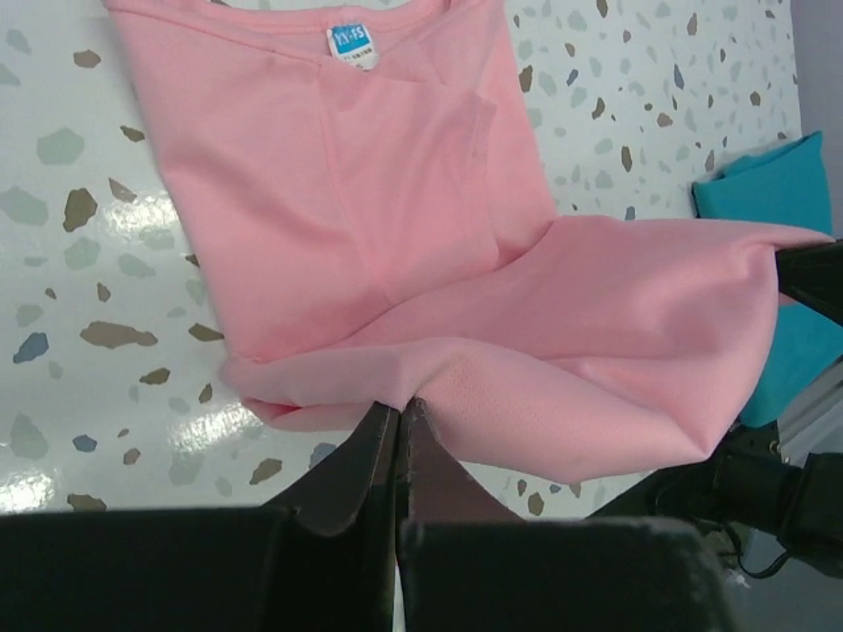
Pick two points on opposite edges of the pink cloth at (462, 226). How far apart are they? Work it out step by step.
True size: about 28.0 cm
Endpoints: (160, 167), (776, 289)
Size in the image = sqrt((776 - 160)^2 + (289 - 167)^2) = 628 px
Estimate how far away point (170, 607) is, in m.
0.029
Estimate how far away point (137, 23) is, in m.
0.233
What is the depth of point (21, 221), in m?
0.221
